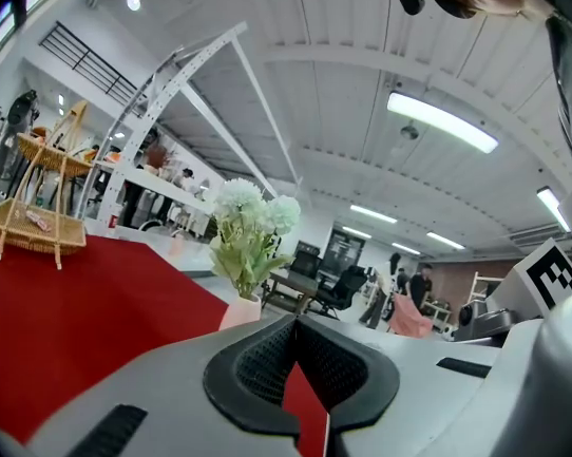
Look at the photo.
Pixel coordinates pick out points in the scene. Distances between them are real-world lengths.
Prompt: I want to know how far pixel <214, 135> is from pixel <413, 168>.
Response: 2.89 metres.

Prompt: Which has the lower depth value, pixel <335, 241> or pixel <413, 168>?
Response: Pixel <413, 168>.

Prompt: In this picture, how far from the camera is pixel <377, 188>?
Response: 3.26 metres.

